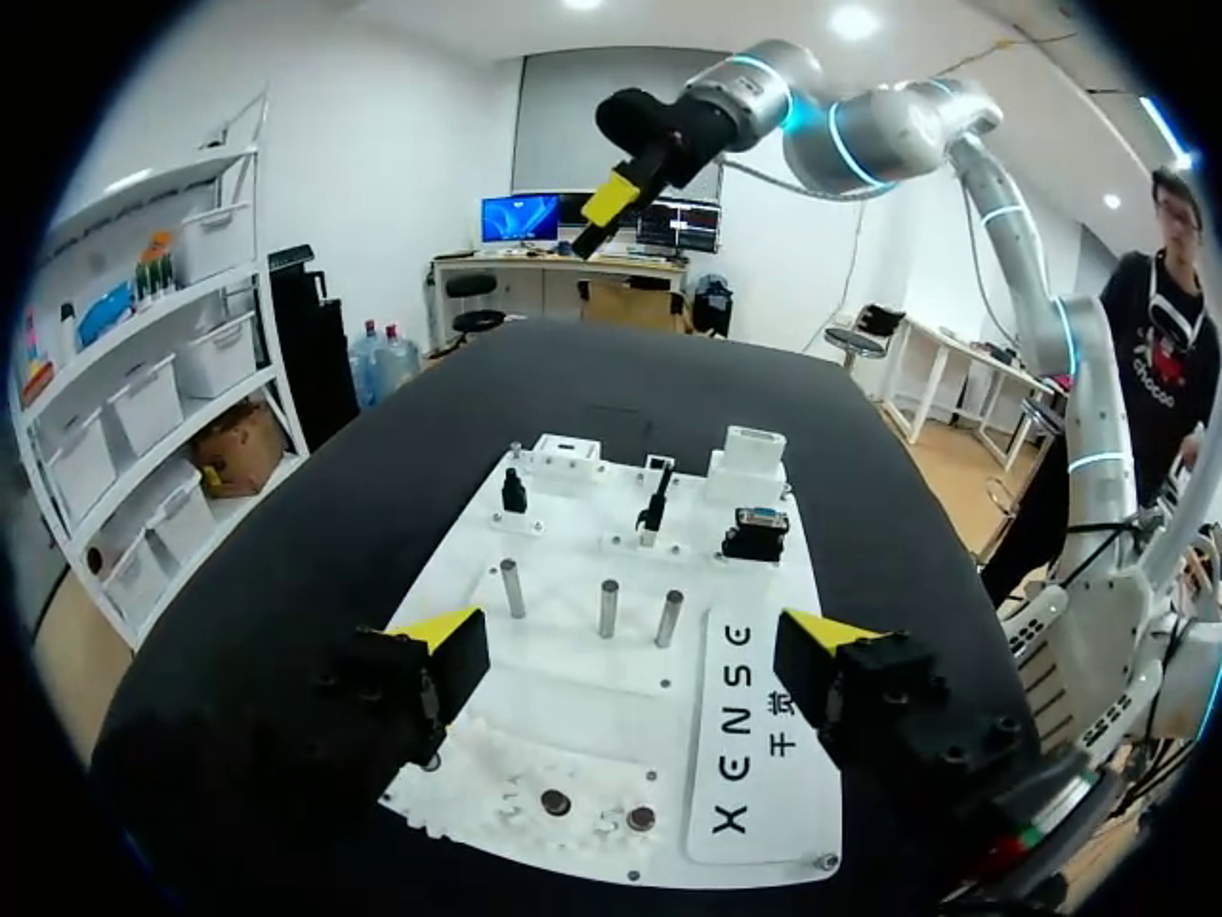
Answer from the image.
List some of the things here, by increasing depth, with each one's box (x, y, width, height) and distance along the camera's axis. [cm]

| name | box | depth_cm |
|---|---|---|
| white assembly board | [382, 436, 460, 452] | 16.4 |
| metal peg | [655, 590, 29, 58] | 17.5 |
| metal peg | [598, 579, 21, 59] | 17.9 |
| metal peg | [500, 558, 27, 61] | 18.5 |
| black connector | [502, 468, 25, 46] | 25.7 |
| white desk | [428, 252, 259, 98] | 241.8 |
| computer monitor | [638, 201, 82, 53] | 249.5 |
| computer monitor | [481, 195, 78, 48] | 249.7 |

